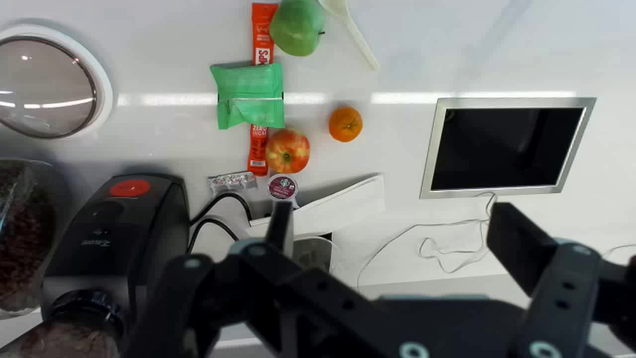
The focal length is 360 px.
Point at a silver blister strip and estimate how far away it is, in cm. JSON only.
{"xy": [232, 182], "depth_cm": 59.4}
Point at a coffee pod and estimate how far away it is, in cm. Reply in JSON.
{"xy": [281, 187], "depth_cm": 56.2}
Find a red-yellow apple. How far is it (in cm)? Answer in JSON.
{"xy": [288, 150], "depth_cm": 52.9}
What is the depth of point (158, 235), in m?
0.452
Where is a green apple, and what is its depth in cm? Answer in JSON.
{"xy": [296, 30], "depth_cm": 45.0}
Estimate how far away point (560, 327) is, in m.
0.075
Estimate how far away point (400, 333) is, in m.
0.073
